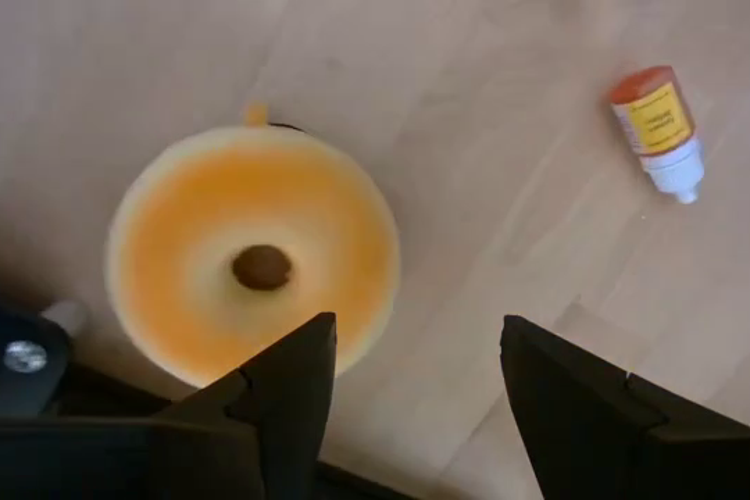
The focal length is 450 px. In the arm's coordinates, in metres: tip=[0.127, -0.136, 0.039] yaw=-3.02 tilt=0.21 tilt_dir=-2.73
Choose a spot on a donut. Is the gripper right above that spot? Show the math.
Donut: at (254, 236)
Where the gripper would land: (387, 287)
Offset right in the image ≈ -0.039 m
Offset up in the image ≈ 0.017 m
Image right, in the arm's axes = (cos(yaw), sin(yaw)) = (cos(-3.02), sin(-3.02)) = (-0.993, -0.121)
Image up, in the arm's axes = (-sin(yaw), cos(yaw)) = (0.121, -0.993)
Move = offset right × image right + offset up × image up = -0.039 × (-0.993, -0.121) + 0.017 × (0.121, -0.993) = (0.041, -0.012) m
Target = tip + move = (0.127, -0.136) + (0.041, -0.012) = (0.168, -0.148) m
Length of the move = √(0.041² + (-0.012)²) = 0.043 m
Lined up (within 0.02 m)? 0.043 ≥ 0.02, so no
